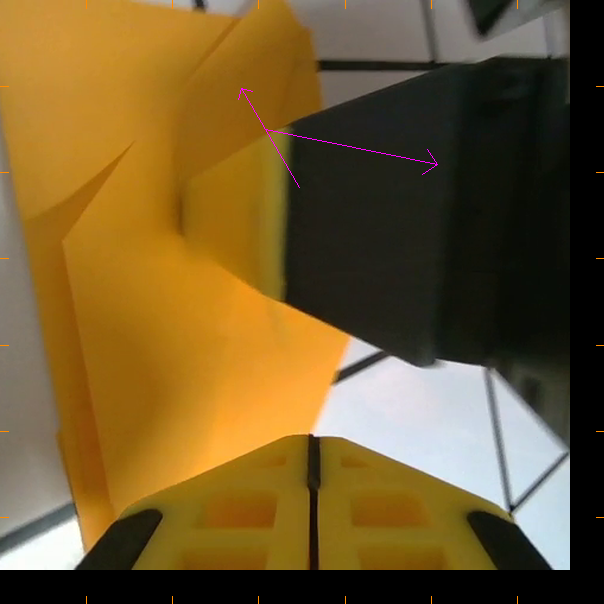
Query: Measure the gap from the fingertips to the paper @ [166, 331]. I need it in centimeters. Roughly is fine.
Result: about 5 centimetres
